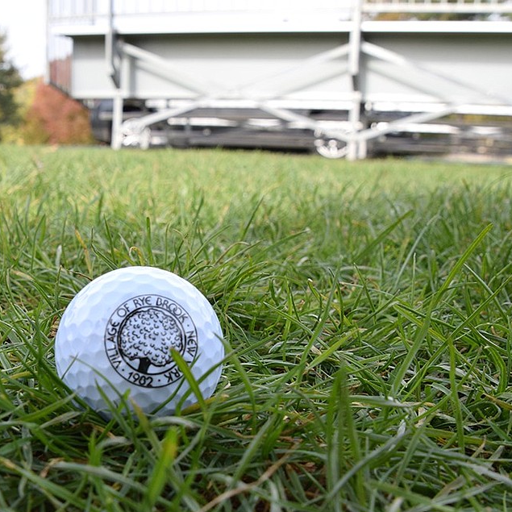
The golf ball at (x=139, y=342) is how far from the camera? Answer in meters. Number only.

0.246

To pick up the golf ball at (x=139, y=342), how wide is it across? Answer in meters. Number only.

0.043

